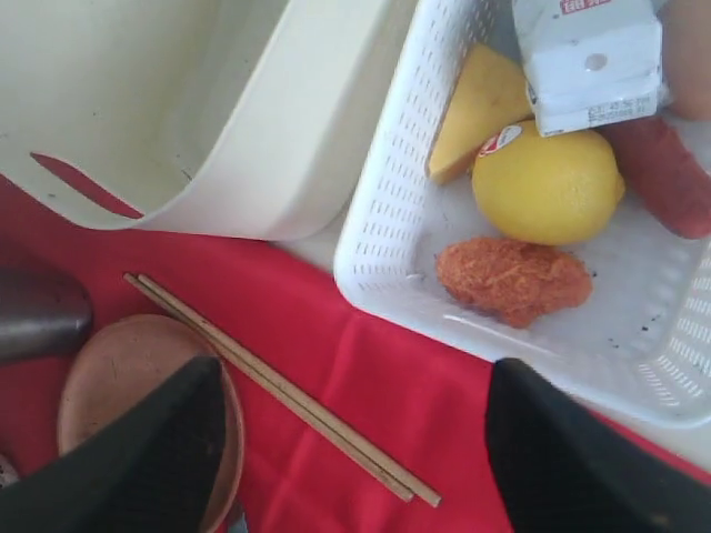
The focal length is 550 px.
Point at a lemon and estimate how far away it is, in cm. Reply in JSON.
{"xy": [551, 191], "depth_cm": 23.6}
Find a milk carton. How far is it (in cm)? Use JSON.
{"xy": [591, 52], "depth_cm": 20.4}
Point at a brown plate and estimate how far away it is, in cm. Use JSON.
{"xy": [137, 352], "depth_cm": 36.3}
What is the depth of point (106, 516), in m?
0.066
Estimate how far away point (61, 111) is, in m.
0.316
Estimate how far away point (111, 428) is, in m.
0.087
